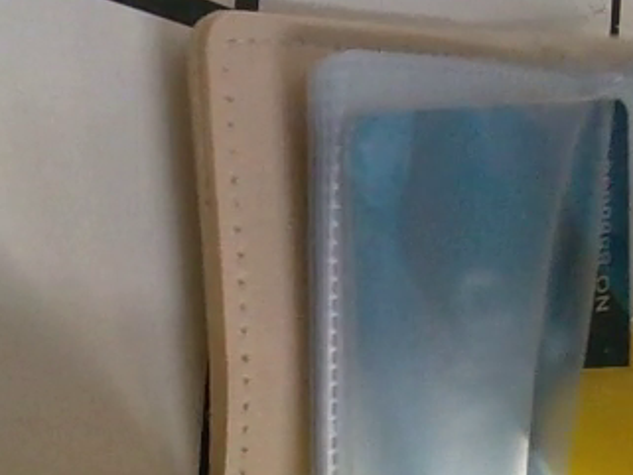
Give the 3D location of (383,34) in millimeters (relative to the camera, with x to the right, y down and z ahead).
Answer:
(9, -29, 115)

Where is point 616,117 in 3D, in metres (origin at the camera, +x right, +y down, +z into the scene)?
(0.046, -0.019, 0.130)

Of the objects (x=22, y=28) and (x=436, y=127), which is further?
(x=436, y=127)

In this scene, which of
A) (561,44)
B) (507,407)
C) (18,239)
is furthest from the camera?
(561,44)

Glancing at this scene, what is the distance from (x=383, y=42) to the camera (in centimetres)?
11.4

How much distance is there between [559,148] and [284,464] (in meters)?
0.061

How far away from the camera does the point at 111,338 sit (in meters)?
0.085

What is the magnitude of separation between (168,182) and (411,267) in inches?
1.37

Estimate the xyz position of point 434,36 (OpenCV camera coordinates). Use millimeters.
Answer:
(18, -31, 125)

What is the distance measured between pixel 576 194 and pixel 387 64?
0.137ft

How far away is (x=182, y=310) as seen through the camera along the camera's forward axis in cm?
9.2

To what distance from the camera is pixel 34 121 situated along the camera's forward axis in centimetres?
7.8

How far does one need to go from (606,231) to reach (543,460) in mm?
36

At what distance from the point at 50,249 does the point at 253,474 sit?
0.128 feet

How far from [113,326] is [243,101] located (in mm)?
31

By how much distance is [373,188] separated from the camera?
101 millimetres

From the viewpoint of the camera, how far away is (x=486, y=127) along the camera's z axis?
4.39 inches

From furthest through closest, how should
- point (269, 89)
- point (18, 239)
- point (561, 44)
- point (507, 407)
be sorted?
point (561, 44), point (507, 407), point (269, 89), point (18, 239)

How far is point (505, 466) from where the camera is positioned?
12.1 centimetres

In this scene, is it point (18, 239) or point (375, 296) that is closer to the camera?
point (18, 239)

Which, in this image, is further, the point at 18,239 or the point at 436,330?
the point at 436,330

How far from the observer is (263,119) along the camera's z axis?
97 millimetres

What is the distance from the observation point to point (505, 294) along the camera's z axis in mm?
118
